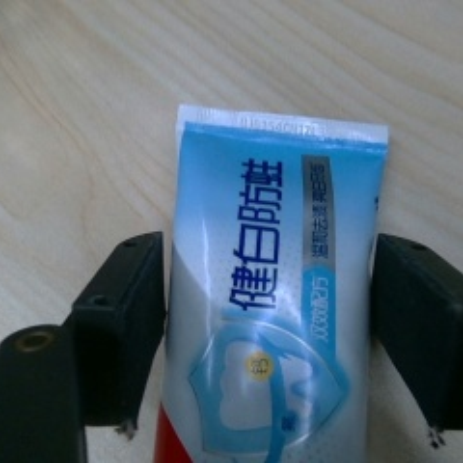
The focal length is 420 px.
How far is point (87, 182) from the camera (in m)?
0.125
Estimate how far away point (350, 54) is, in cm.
13.3
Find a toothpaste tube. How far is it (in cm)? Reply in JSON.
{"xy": [265, 382], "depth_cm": 7.7}
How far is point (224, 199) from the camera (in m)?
0.095
